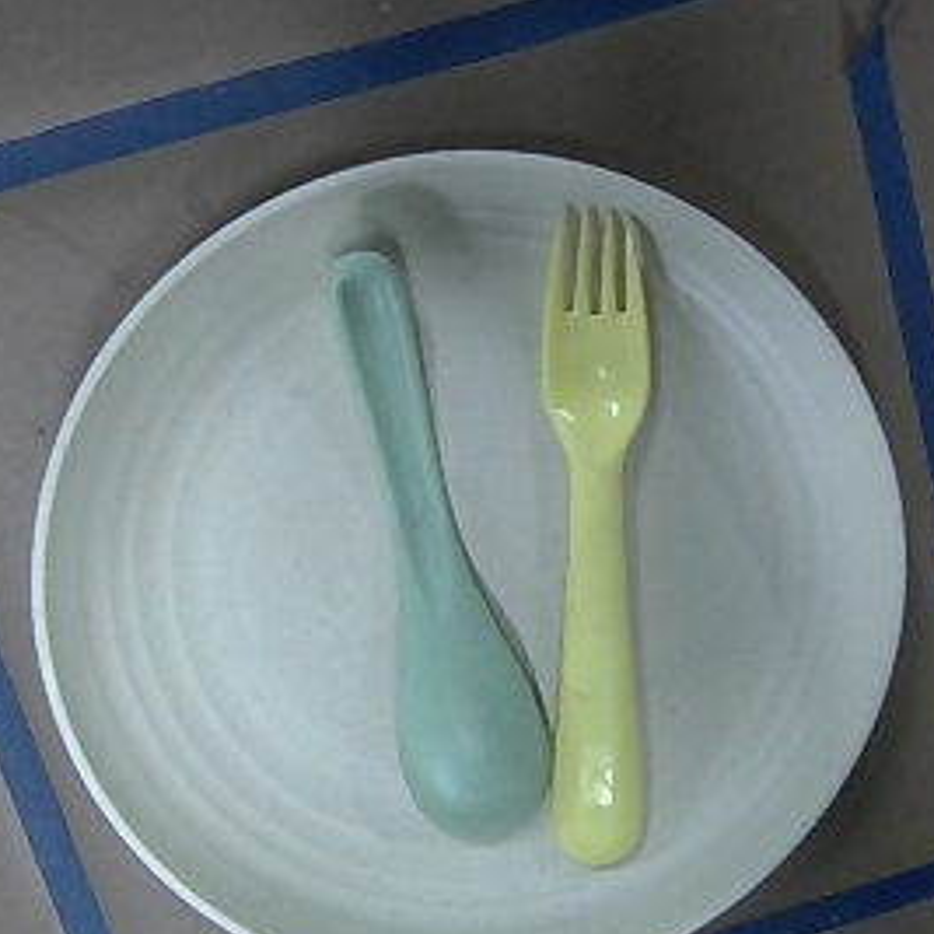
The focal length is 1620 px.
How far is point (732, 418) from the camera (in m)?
0.36
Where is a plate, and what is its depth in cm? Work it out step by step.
Location: (215, 589)
Edges: (36, 571), (904, 571)
Size in pixels = 904 - 36 = 868 px
Actual size ≈ 19.2 cm
Distance = focal length · actual size / size in pixels = 1620 · 19.2 / 868 = 35.8 cm
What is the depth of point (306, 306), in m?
0.34
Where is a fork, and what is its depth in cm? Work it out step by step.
Location: (596, 285)
Edges: (596, 211), (596, 865)
Size in pixels = 865 - 211 = 654 px
Actual size ≈ 14.7 cm
Distance = focal length · actual size / size in pixels = 1620 · 14.7 / 654 = 36.4 cm
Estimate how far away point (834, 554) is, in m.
0.37
